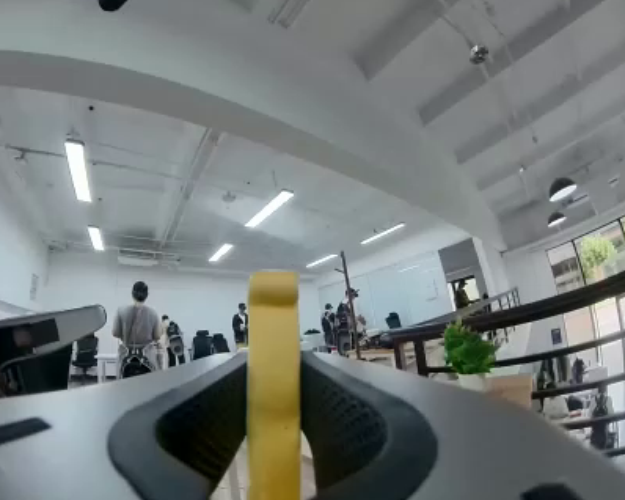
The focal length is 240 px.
Q1. The spot at (x=171, y=250) is how far from the camera?
A) 22.9 metres B) 2.8 metres C) 11.4 metres D) 5.6 metres
A1. D

Q2. The spot at (x=73, y=189) is how far from the camera?
A) 2.8 metres B) 0.6 metres C) 1.3 metres
A2. A

Q3. The spot at (x=120, y=189) is how far from the camera?
A) 3.2 metres B) 6.5 metres C) 1.6 metres
A3. A

Q4. The spot at (x=420, y=68) is how far from the camera?
A) 2.5 metres B) 4.7 metres
A4. A

